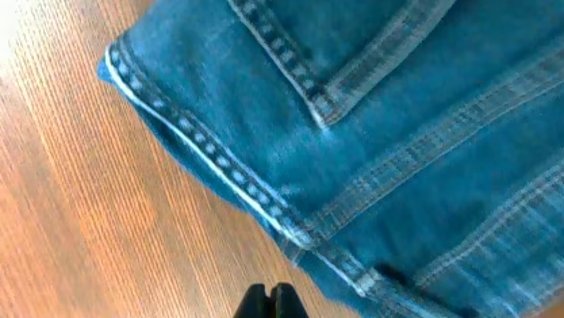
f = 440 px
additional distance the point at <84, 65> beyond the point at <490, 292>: 46 millimetres
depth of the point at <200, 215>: 254 millimetres
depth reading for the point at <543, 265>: 191 millimetres
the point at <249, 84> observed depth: 187 millimetres
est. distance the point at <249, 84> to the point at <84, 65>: 113 millimetres
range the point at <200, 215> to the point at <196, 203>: 8 millimetres
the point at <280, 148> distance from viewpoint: 192 millimetres
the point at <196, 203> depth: 253 millimetres
